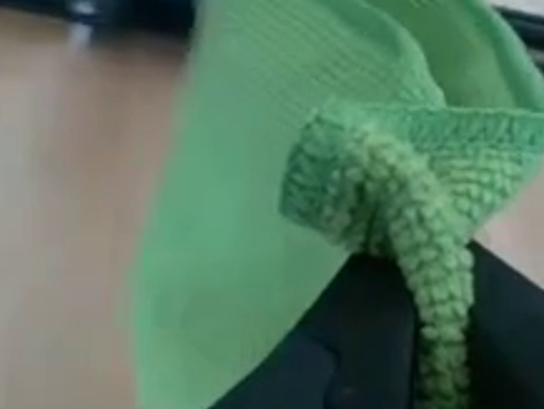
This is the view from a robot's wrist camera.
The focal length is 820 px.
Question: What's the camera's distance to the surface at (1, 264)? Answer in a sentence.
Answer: It's about 400 mm away.

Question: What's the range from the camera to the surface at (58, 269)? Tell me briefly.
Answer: About 408 mm.

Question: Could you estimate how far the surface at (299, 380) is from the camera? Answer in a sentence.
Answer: That's 69 mm.

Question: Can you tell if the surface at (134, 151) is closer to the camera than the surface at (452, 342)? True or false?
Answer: false

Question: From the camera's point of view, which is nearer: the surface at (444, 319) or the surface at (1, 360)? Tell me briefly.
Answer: The surface at (444, 319), I think.

